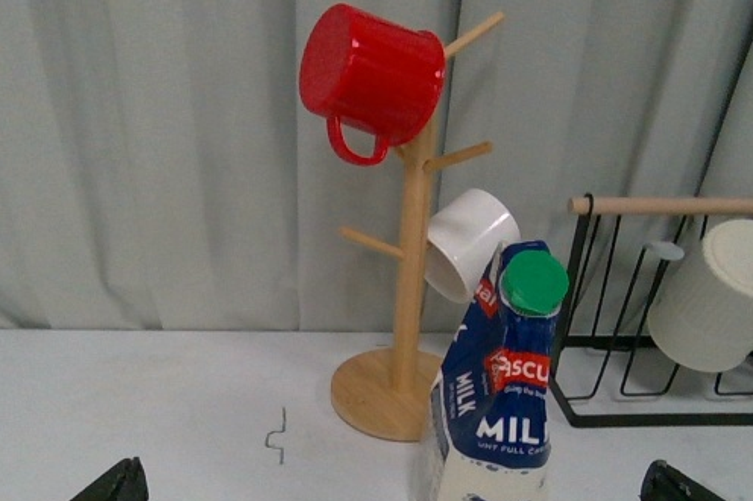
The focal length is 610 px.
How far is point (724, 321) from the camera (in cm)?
43.1
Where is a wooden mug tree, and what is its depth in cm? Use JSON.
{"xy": [380, 387], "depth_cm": 52.8}
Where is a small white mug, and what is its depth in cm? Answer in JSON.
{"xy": [747, 274], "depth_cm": 41.3}
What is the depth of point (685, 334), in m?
0.46
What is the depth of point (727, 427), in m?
0.51
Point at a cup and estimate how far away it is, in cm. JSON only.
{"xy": [374, 73], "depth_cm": 35.2}
